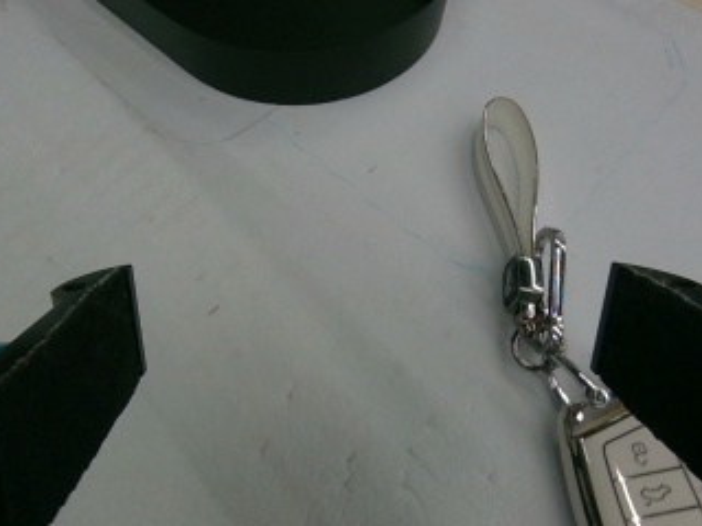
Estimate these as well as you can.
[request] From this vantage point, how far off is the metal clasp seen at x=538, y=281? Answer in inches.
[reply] 6.9in
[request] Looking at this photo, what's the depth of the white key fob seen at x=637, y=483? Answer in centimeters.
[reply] 15.6cm
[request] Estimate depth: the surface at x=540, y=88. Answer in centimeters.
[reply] 23.0cm
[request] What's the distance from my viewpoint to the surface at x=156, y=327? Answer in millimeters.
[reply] 170mm
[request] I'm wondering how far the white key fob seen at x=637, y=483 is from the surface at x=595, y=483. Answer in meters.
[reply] 0.014m
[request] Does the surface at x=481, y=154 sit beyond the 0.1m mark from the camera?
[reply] yep
